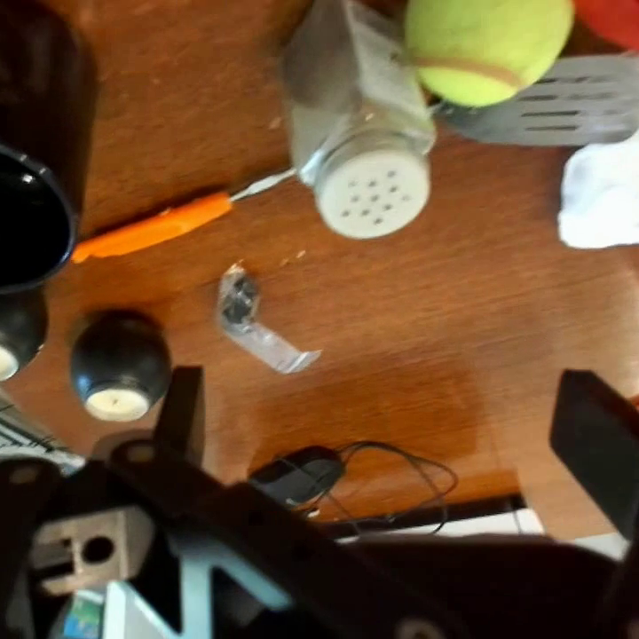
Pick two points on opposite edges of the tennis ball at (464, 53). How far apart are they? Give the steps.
Real size ≈ 5.5 cm
Edge pixels: (409, 53), (558, 53)
Apparent size = 558 - 409 = 149 px
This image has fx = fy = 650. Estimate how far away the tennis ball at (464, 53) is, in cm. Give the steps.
Distance = focal length × real size / apparent size = 650 × 5.5 / 149 = 24.0 cm
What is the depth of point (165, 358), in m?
0.433
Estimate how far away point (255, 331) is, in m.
0.413
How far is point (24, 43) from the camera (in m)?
0.249
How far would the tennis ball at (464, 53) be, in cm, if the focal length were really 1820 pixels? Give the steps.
Distance = focal length × real size / apparent size = 1820 × 5.5 / 149 = 67.2 cm
